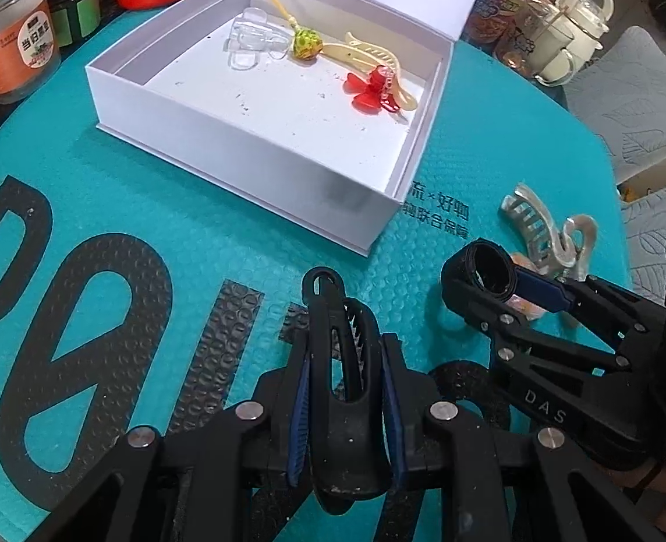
between the teal bubble mat near x=112, y=182 and the surface at x=287, y=114 which is further from camera
surface at x=287, y=114
Determine the additional camera distance of the red flower clip near x=371, y=91 over the open white box near x=240, y=129. Measure in centimetres. Leave out the unit.
10.9
How far away from the viewer does the surface at x=167, y=430 sit? Measure in centimetres. Leave out the unit.
15.8
What's the camera-distance offset of the surface at x=268, y=32 beyond the surface at x=213, y=129? Measure in centimetres. Leave out the unit.
11.5
Depth reading at the green lollipop near x=307, y=42? Measure in centimetres. Leave out the unit.
26.5
Depth of the surface at x=512, y=62 from the viewer? Measure in centimetres. Leave out the unit.
38.7
Is the gap between the camera and the surface at x=131, y=419 smaller than 9.5 cm?
No.
